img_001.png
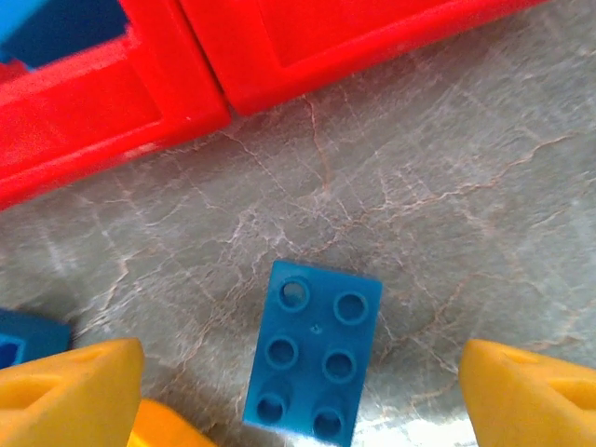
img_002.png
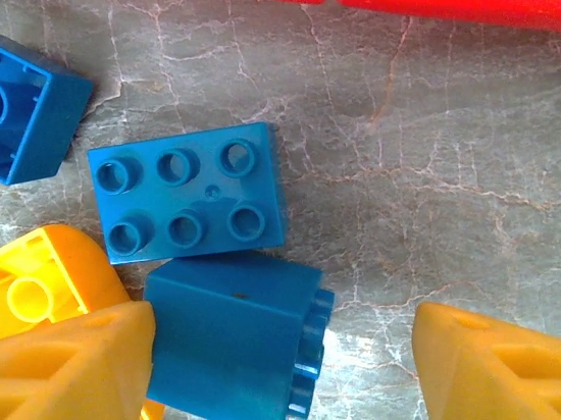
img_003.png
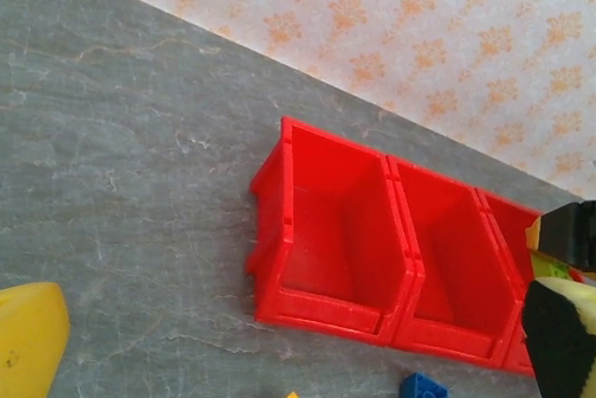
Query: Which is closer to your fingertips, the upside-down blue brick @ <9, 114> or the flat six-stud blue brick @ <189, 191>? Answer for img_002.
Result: the flat six-stud blue brick
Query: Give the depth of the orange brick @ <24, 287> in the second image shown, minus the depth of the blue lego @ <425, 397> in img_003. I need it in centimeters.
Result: -26.8 centimetres
